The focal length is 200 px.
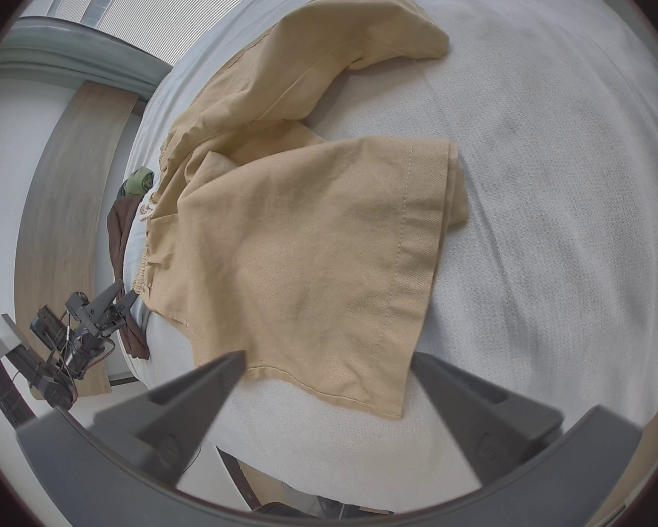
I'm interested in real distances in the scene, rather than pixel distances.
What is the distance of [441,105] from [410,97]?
0.02 metres

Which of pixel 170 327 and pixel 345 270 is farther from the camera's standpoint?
pixel 170 327

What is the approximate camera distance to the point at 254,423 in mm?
159

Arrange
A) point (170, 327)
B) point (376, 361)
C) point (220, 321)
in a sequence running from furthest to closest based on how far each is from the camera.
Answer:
point (170, 327)
point (220, 321)
point (376, 361)

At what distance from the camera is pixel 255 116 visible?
0.368 ft

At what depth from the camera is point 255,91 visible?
0.316 ft

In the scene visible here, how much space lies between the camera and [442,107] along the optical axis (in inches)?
3.62

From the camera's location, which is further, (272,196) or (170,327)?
(170,327)

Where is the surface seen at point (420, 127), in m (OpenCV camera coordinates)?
(0.058, -0.086, 0.101)

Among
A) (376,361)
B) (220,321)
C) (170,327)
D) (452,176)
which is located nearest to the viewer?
(452,176)

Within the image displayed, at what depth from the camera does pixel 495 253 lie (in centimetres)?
8.3

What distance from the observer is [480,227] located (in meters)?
0.09

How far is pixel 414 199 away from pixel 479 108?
7.9cm

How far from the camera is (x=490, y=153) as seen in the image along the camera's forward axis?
8.1 cm

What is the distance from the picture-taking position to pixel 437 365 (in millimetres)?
71

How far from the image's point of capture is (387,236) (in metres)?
0.10

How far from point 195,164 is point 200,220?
83mm

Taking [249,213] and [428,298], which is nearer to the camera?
[428,298]

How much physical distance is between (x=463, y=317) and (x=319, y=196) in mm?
104

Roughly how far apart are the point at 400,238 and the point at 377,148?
0.173 ft

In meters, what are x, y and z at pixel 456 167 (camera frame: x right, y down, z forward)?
(0.070, -0.051, 0.088)

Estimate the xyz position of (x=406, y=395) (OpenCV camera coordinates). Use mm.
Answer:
(47, 80, 101)

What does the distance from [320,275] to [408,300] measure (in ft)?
0.17
